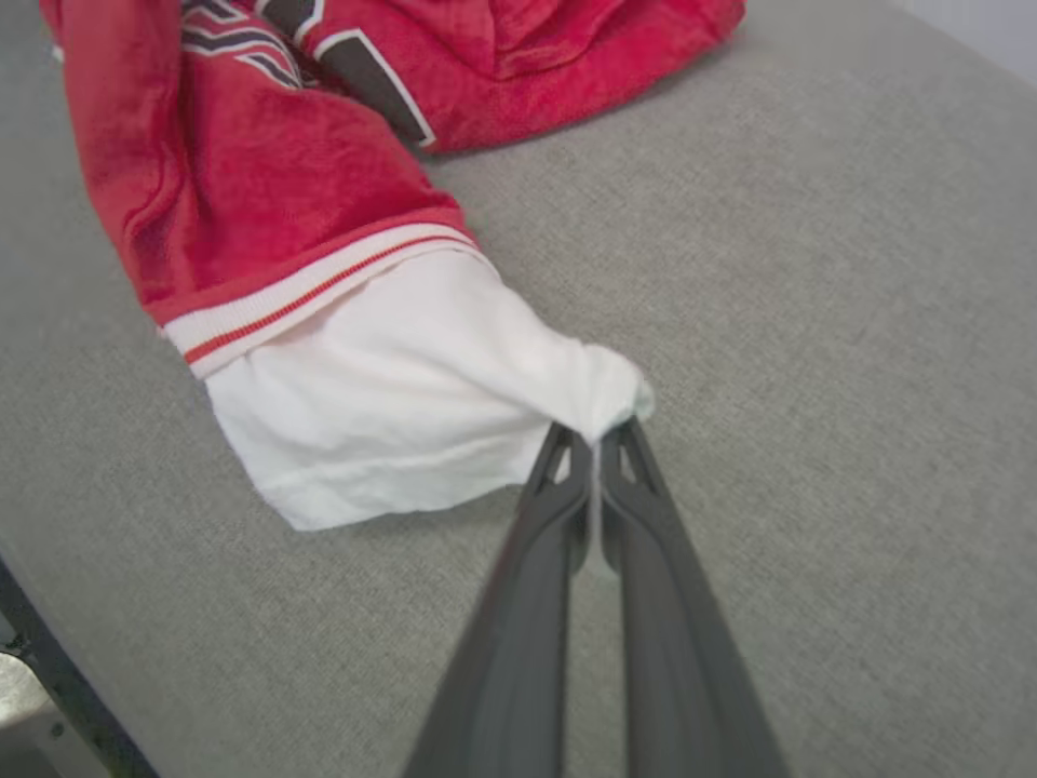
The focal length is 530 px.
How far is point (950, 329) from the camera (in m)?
0.20
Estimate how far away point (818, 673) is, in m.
0.16
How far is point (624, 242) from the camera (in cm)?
20.1
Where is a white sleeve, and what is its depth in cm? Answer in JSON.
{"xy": [388, 408], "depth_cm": 12.5}
